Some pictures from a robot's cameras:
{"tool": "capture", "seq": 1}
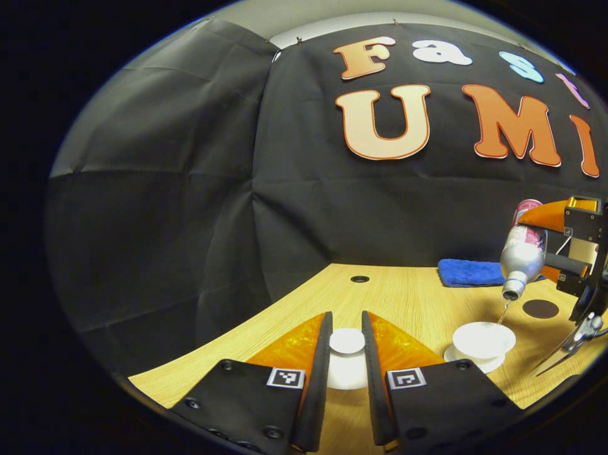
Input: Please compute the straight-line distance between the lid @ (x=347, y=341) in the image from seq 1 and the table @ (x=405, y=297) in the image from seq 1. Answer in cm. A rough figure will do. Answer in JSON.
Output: {"value_cm": 40}
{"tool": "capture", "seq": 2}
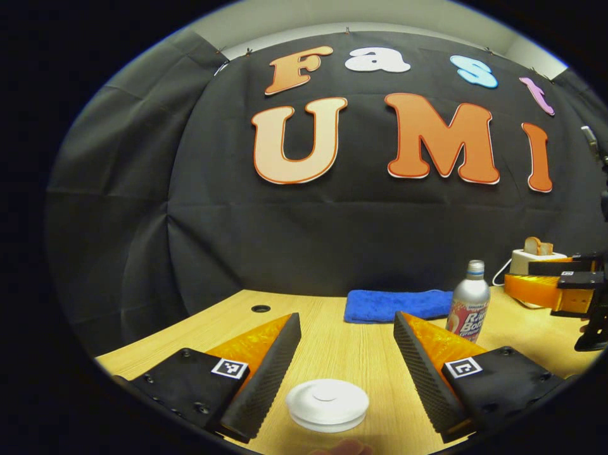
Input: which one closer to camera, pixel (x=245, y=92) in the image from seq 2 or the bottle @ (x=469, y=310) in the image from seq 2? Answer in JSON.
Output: {"value": "bottle @ (x=469, y=310) in the image from seq 2"}
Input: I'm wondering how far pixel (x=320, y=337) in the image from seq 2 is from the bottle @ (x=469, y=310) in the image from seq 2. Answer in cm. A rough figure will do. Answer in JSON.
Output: {"value_cm": 31}
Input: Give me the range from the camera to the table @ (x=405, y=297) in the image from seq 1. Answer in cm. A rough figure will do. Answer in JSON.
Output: {"value_cm": 41}
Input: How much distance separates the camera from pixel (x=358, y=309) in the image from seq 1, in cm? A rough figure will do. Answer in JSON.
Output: {"value_cm": 38}
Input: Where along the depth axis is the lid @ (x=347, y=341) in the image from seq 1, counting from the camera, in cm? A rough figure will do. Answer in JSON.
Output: {"value_cm": 10}
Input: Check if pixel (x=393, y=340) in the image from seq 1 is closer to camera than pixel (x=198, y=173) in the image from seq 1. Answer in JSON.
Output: {"value": true}
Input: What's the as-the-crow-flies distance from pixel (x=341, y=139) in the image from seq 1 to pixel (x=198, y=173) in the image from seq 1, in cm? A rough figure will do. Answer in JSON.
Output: {"value_cm": 48}
